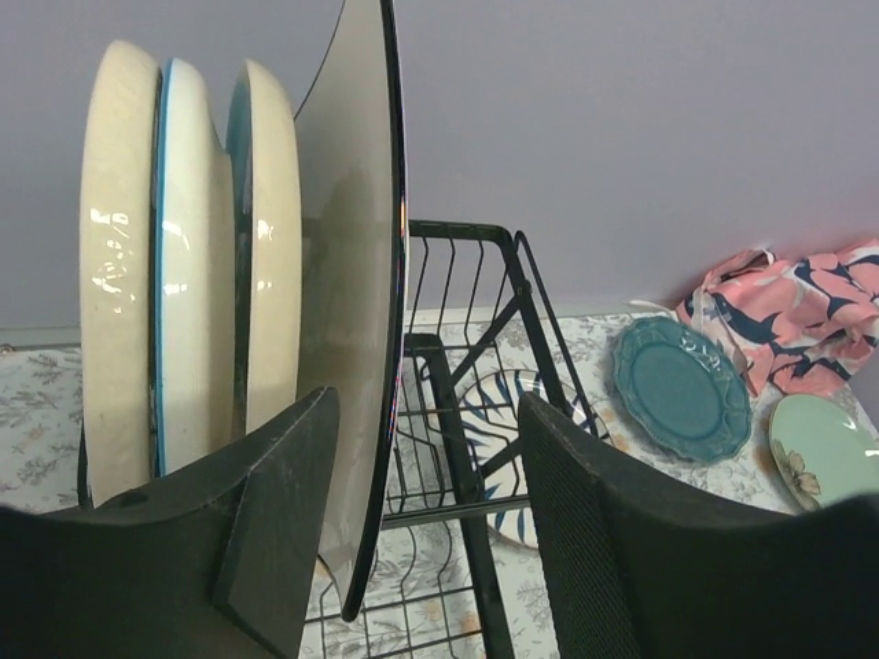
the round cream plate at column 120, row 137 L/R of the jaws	left
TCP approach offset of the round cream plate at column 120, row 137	66 mm
